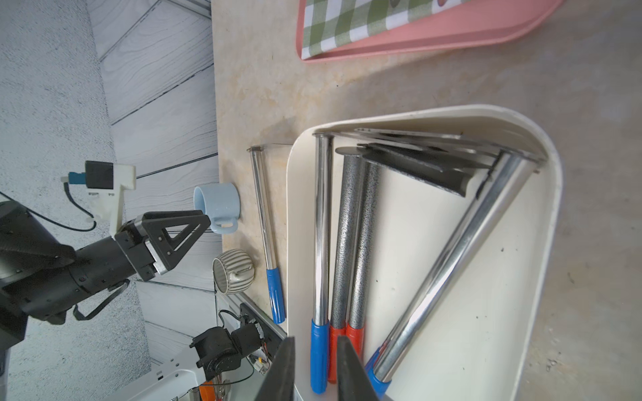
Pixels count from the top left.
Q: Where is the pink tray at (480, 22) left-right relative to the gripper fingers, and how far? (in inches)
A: right: 5.5 in
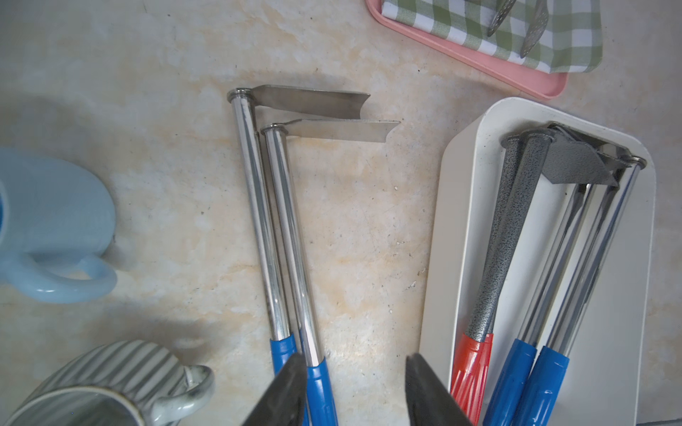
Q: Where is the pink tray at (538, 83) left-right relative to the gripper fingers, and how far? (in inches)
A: right: 10.8 in
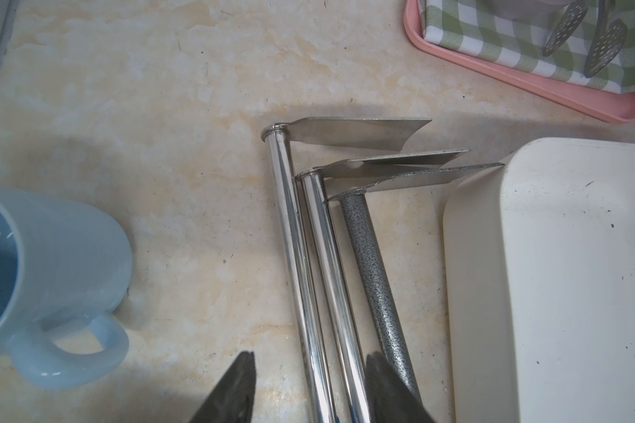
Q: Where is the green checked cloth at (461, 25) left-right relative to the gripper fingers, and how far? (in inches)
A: right: 6.8 in
